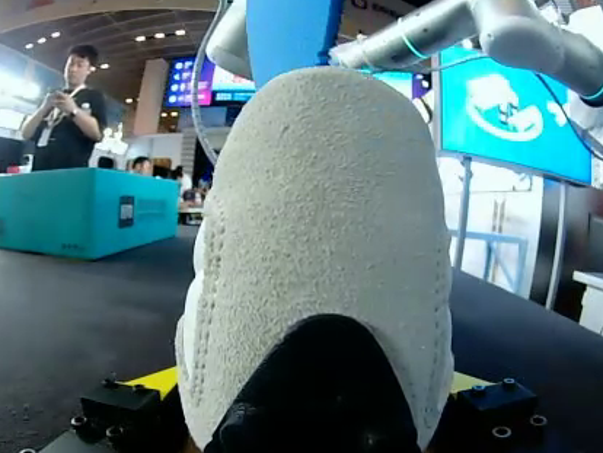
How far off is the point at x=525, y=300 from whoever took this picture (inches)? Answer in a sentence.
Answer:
It's roughly 13.5 in from the lens.
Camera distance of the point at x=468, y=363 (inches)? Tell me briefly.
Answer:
About 7.1 in.
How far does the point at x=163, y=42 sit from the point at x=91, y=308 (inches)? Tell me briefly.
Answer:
Close to 321.9 in.
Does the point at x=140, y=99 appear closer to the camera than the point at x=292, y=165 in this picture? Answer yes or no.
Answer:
No
